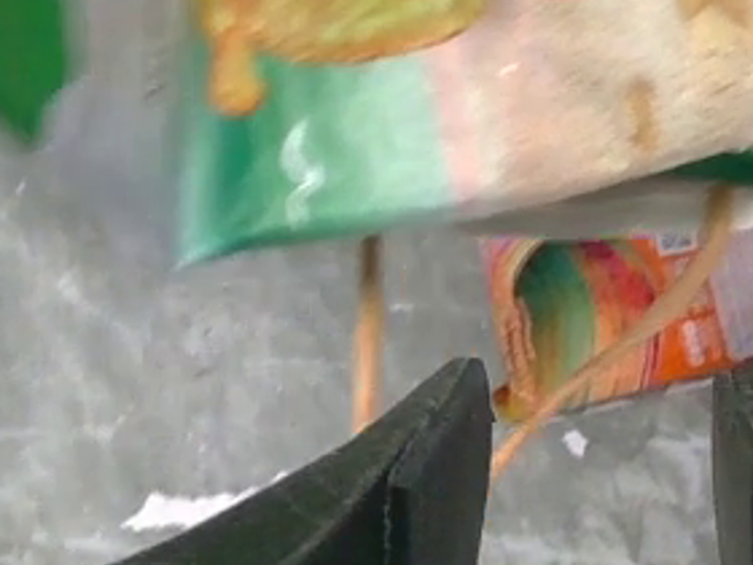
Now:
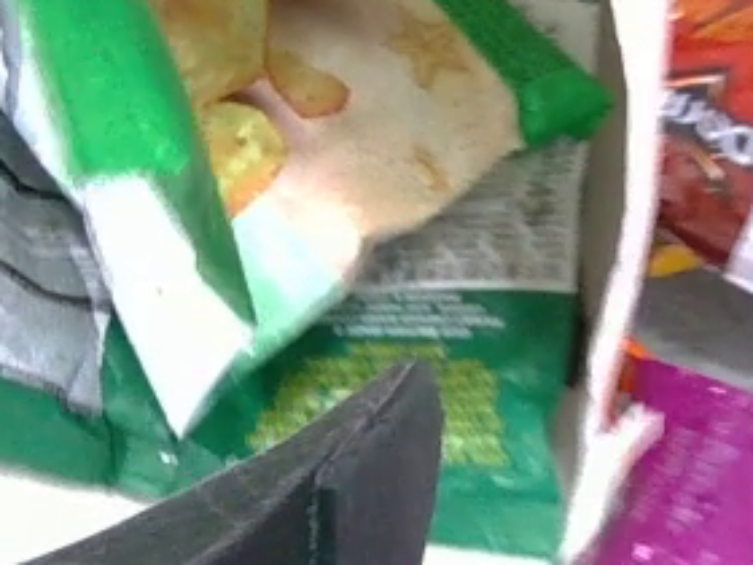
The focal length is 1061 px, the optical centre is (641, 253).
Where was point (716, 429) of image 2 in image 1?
out of view
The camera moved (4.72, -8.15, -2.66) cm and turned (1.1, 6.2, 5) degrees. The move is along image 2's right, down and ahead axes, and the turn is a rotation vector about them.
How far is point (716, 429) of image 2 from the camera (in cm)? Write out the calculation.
In image 1: out of view, so can't triangulate
Depth ≈ 33.2 cm
